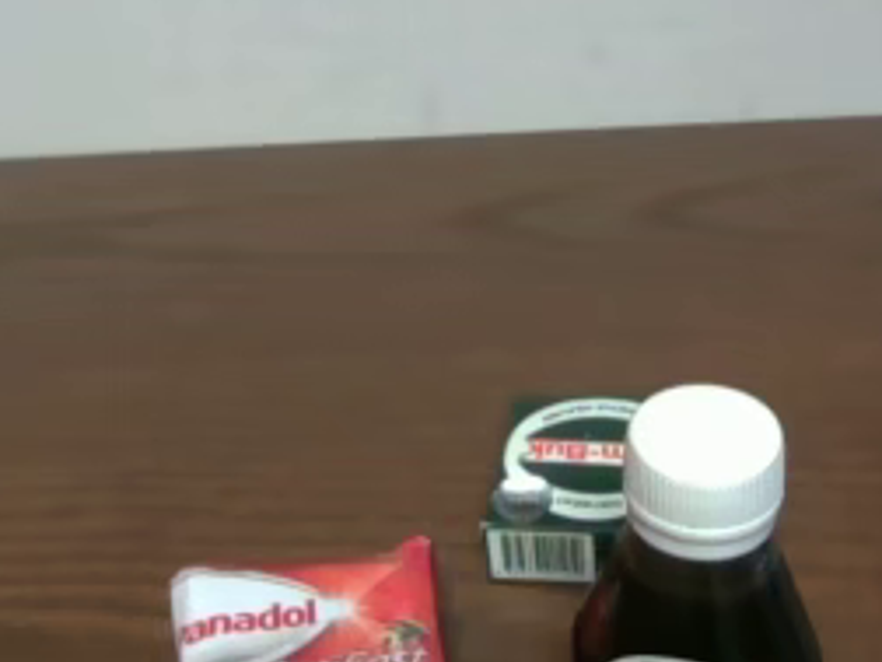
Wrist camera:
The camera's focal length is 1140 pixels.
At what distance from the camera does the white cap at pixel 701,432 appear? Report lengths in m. 0.214 meters
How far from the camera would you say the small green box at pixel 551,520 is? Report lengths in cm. 32.5 centimeters
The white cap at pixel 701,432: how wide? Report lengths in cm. 2.9 centimeters
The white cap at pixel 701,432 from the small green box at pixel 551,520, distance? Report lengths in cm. 12.0 centimeters
